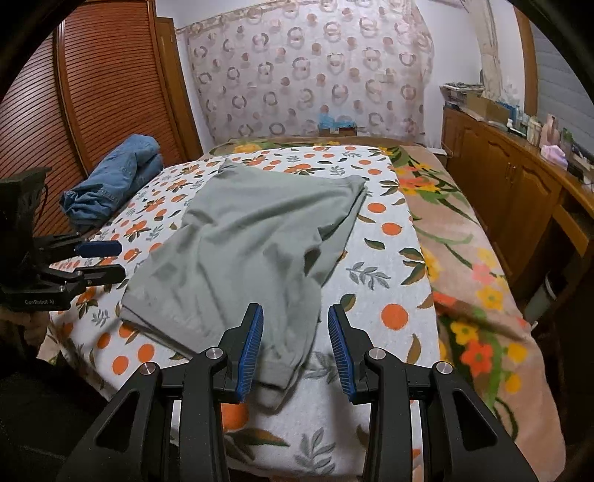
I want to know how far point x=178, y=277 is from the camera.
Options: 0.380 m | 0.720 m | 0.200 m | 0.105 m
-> 0.200 m
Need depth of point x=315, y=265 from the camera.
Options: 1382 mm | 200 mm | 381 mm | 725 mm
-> 200 mm
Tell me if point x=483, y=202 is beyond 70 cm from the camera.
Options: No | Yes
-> Yes
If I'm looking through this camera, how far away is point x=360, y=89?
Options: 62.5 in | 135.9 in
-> 62.5 in
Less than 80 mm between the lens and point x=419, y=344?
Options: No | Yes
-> No
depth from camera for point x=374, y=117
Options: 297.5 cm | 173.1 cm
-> 173.1 cm
